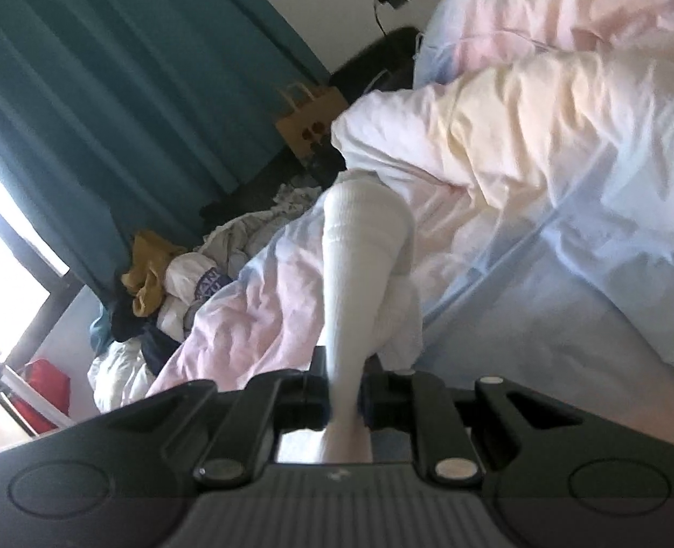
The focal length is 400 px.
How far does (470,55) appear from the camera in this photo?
533 mm

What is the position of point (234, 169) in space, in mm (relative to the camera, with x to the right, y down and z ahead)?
(-426, -431, 1594)

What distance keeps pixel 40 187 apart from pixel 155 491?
5.220ft

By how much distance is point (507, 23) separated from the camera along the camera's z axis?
1.483 feet

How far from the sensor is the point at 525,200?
1.141 feet

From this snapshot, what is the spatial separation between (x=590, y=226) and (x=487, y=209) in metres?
0.122

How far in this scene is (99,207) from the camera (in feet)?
4.276

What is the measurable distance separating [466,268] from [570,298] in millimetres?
100

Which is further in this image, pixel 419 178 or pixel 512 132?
pixel 419 178

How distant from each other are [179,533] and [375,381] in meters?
0.067

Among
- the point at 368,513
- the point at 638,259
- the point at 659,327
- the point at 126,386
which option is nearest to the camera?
the point at 368,513

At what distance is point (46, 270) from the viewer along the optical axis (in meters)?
1.421

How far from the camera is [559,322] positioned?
24.0 cm

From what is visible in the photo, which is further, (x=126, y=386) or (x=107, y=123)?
(x=107, y=123)

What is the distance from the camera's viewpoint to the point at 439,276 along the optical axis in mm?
343

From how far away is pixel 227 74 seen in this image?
1.550 metres

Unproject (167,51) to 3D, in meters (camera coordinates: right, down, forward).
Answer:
(-0.722, -0.935, 1.407)

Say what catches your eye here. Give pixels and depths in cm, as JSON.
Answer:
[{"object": "curtains", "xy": [119, 59], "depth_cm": 129.5}]
